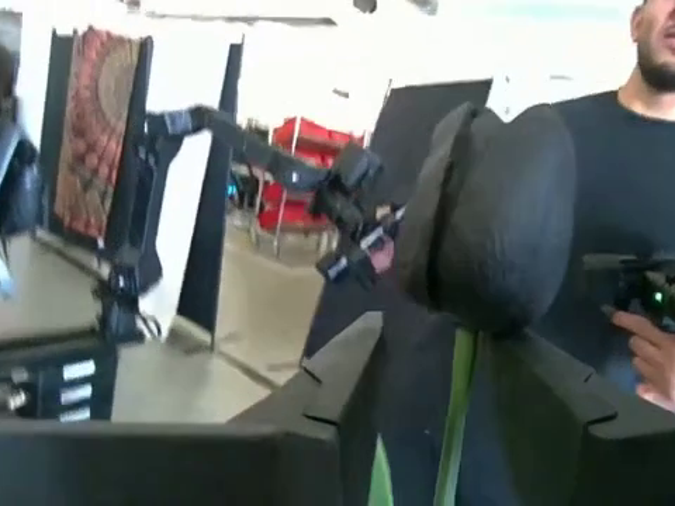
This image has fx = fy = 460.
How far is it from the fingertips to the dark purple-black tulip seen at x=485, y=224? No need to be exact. The dark purple-black tulip seen at x=485, y=224 is 3 cm away.
